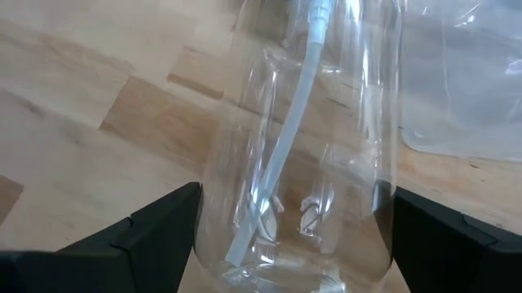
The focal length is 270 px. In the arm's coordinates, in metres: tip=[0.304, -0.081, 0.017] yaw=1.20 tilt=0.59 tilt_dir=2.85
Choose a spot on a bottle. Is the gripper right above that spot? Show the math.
Bottle: at (294, 231)
Going straight down, the gripper lands at: (289, 194)
Offset right in the picture ≈ 0.003 m
Offset up in the picture ≈ -0.018 m
Picture right, in the arm's axes = (cos(yaw), sin(yaw)) = (cos(1.20), sin(1.20)) = (0.362, 0.932)
Picture up, in the arm's axes = (-sin(yaw), cos(yaw)) = (-0.932, 0.362)
Move = offset right · picture right + offset up · picture up = 0.003 · (0.362, 0.932) + (-0.018) · (-0.932, 0.362) = (0.018, -0.004) m
Target = tip + move = (0.304, -0.081) + (0.018, -0.004) = (0.322, -0.085) m
Distance to move = √(0.018² + (-0.004)²) = 0.018 m
Lined up (within 0.02 m)? 0.018 < 0.02, so yes
